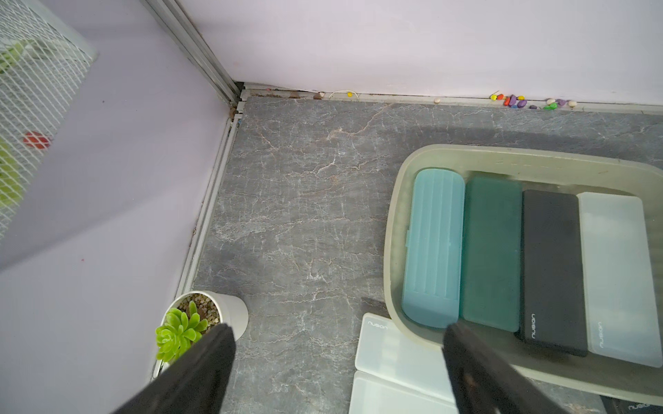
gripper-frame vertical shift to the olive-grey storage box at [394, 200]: 5.7 cm down.
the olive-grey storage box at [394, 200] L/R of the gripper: Right.
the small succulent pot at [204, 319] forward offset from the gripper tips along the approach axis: 13.9 cm.
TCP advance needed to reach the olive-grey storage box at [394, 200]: 23.4 cm.
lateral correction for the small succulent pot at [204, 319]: Left.
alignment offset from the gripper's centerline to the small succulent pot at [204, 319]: 16.4 cm left, 16.8 cm down.
